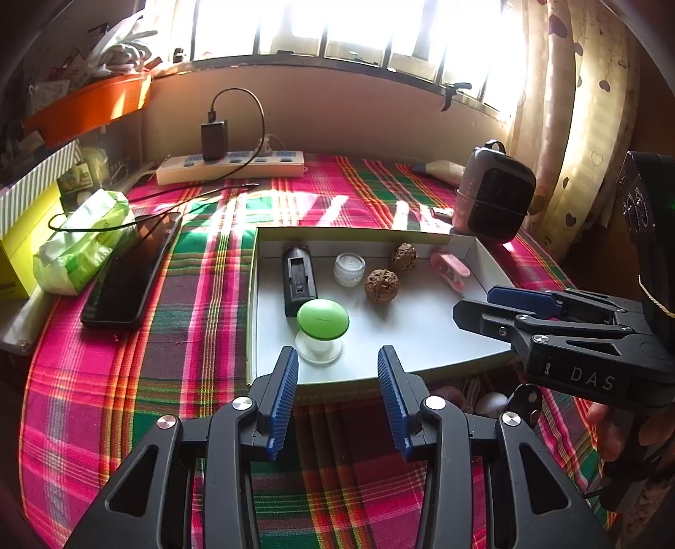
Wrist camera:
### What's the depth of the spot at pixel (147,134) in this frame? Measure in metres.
Approx. 0.377 metres.

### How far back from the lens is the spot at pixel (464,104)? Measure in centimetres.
Approx. 47.1 centimetres.

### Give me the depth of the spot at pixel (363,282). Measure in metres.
Approx. 0.235 metres.

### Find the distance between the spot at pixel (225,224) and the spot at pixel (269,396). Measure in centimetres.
Approx. 24.3 centimetres.

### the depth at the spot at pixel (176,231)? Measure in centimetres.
Approx. 24.1 centimetres.

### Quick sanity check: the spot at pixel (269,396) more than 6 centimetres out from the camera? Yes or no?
Yes.

